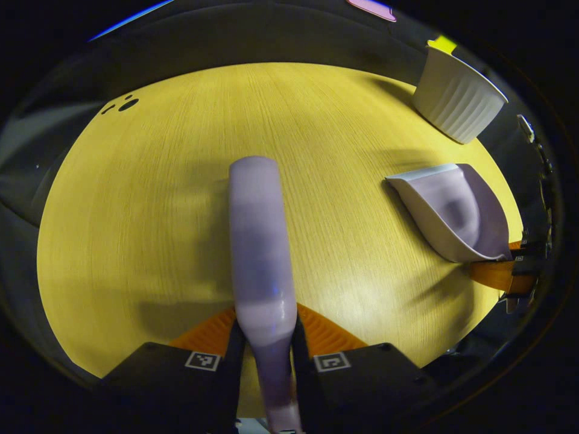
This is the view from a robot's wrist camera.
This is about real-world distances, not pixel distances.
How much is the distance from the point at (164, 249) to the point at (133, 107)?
About 36.4cm.
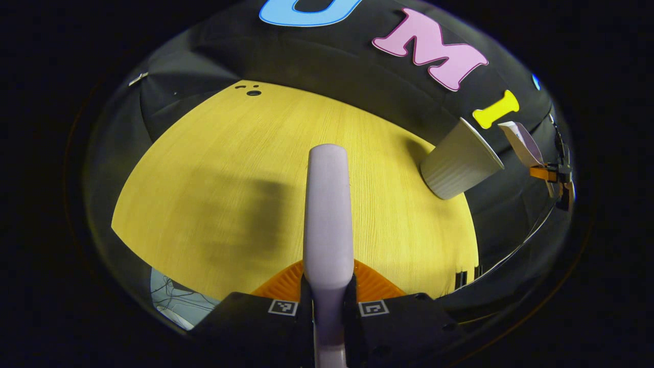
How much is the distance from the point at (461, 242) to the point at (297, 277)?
About 56.4cm.
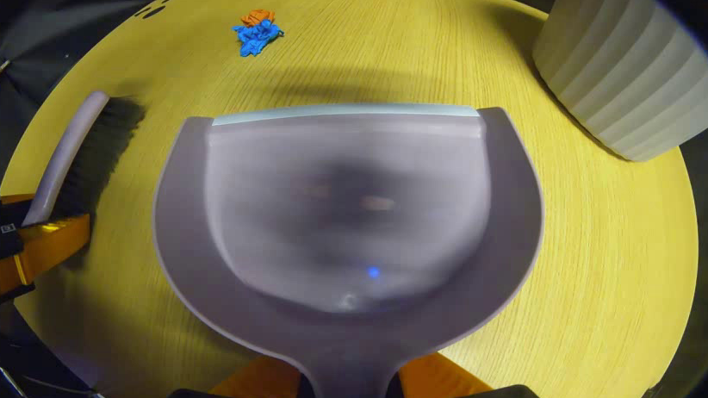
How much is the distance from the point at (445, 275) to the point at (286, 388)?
About 10.3cm.
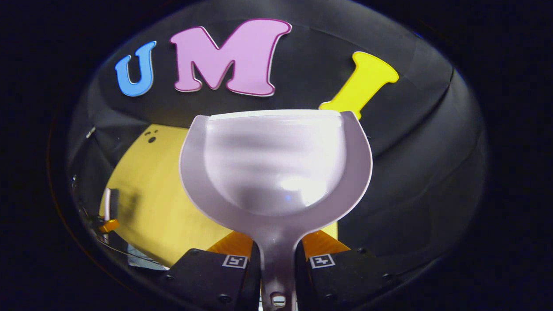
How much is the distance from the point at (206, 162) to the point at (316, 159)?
About 13.0cm.
